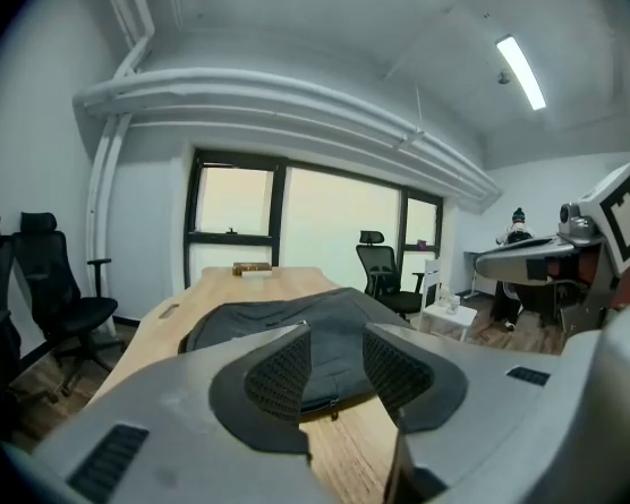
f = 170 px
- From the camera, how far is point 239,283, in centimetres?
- 77.7 centimetres
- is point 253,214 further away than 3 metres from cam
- no
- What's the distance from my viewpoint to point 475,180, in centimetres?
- 170.9 centimetres
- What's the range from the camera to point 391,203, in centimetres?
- 205.3 centimetres
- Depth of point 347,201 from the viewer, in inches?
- 74.1 inches
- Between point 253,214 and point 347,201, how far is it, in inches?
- 40.9 inches
